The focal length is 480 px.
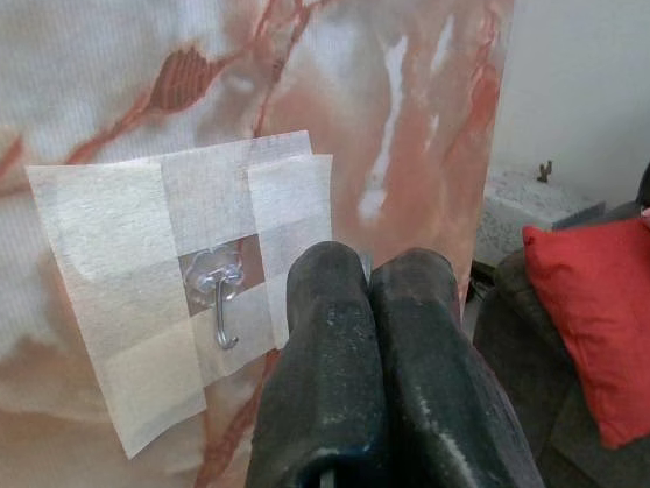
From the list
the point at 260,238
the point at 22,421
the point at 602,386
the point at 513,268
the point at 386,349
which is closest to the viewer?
the point at 386,349

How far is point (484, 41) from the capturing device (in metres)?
0.216

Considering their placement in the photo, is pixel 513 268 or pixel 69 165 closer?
pixel 69 165

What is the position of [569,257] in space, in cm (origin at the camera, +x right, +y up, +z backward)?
(43.1, -2.4, -82.5)

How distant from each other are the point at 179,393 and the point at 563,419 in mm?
949

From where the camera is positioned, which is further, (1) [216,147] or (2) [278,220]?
(2) [278,220]

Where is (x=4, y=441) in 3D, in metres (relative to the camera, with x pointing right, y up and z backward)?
(-0.094, -0.058, -0.138)

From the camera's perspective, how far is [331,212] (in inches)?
7.61

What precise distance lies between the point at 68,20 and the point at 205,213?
0.064m

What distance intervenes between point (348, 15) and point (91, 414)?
0.525 ft

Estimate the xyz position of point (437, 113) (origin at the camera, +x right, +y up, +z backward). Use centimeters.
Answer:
(5.1, 5.9, -21.3)

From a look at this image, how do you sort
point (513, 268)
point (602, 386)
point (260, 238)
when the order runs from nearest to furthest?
point (260, 238), point (602, 386), point (513, 268)

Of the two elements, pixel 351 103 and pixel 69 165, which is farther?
pixel 351 103

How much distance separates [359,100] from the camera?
7.12 inches

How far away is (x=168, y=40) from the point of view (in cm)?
13.0

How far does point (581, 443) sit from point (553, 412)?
0.230 ft

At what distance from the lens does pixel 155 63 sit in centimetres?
12.9

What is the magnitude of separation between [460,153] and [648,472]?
877 millimetres

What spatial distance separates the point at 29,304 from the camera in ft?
0.423

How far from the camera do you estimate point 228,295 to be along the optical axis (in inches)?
6.77

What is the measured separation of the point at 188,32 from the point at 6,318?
0.303 ft

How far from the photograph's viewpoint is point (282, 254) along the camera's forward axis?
0.597 ft

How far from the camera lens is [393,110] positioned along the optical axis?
19.4 cm
